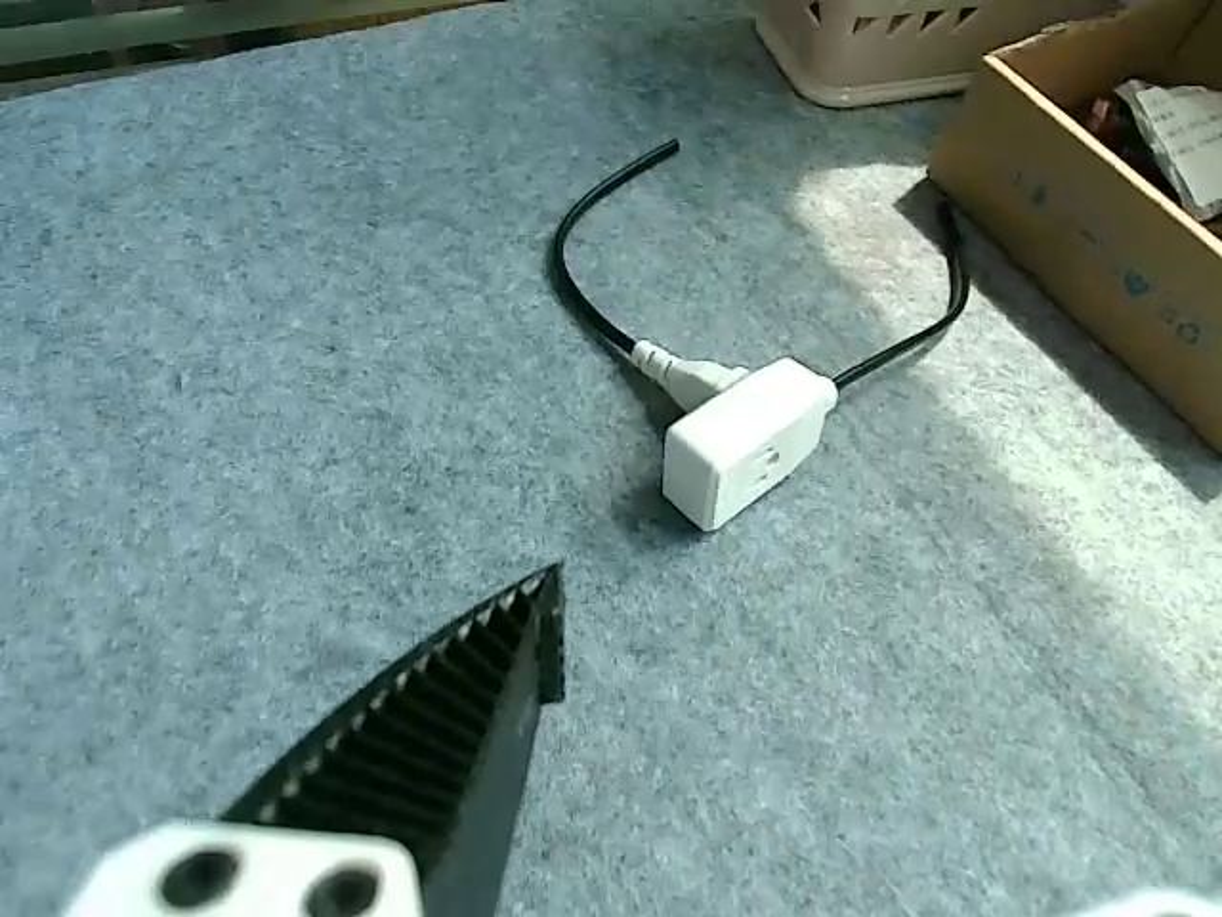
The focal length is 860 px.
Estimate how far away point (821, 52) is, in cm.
34.0
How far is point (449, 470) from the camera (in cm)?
23.7
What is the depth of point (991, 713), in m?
0.223
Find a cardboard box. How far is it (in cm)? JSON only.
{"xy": [1127, 262], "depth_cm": 27.6}
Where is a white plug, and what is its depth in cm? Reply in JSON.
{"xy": [739, 444], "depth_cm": 22.3}
